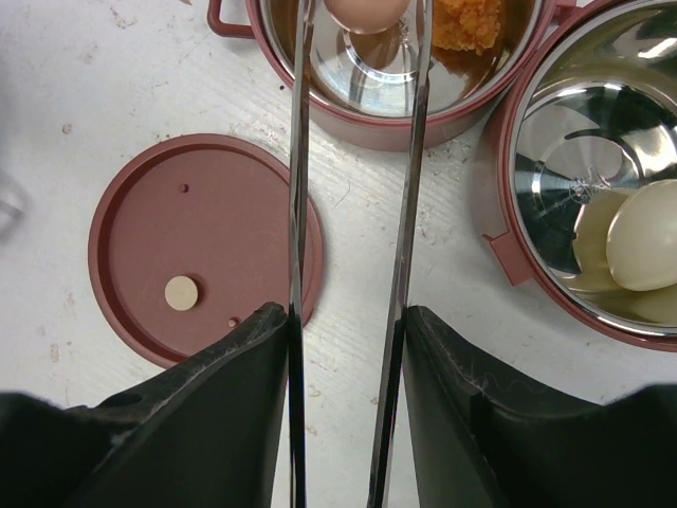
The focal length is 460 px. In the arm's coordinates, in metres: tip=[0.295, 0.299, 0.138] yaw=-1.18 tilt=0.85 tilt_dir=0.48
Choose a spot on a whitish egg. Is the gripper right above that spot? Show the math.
Whitish egg: at (669, 224)
Going straight down, the gripper lands at: (367, 277)
Gap right in the picture ≈ 0.150 m
Gap up in the picture ≈ 0.031 m
Picture right, in the arm's axes = (cos(yaw), sin(yaw)) = (cos(-1.18), sin(-1.18)) = (0.381, -0.925)
Picture up, in the arm's axes = (-sin(yaw), cos(yaw)) = (0.925, 0.381)
Move = gap right × picture right + gap up × picture up = 0.150 × (0.381, -0.925) + 0.031 × (0.925, 0.381) = (0.086, -0.127) m
Target = tip + move = (0.295, 0.299) + (0.086, -0.127) = (0.381, 0.172) m
Distance to move = √(0.086² + (-0.127)²) = 0.153 m
Lined up (within 0.02 m)? 0.153 ≥ 0.02, so no
